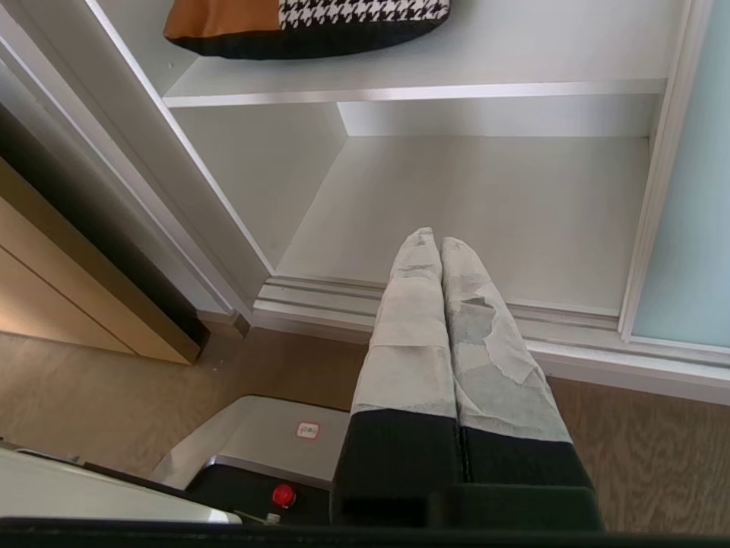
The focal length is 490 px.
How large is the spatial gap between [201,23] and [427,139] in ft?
2.146

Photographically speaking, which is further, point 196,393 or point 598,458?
point 196,393

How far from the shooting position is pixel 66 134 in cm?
73.7

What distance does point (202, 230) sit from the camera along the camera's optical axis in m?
0.917

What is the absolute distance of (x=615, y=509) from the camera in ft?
2.380

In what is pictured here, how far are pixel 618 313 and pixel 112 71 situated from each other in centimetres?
88.4

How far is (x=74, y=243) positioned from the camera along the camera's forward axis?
2.735ft

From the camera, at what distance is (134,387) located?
1.152 meters

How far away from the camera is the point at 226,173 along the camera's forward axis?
93.2cm

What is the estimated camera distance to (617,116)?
103.1cm

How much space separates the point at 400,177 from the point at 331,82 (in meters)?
0.521

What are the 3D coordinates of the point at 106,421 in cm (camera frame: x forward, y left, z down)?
(111.8, 57.3, 32.8)

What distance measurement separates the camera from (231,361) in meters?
1.120

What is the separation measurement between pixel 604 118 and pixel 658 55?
592 millimetres

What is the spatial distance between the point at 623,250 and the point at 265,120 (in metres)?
0.742

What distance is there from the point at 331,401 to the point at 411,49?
658mm

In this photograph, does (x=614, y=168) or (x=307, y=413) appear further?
(x=614, y=168)

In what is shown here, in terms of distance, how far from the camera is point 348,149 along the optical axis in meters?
1.288

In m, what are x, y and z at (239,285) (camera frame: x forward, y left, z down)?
(1.042, 0.259, 0.023)

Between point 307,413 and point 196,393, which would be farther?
point 196,393

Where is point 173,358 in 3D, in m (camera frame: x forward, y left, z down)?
(1.121, 0.426, 0.190)
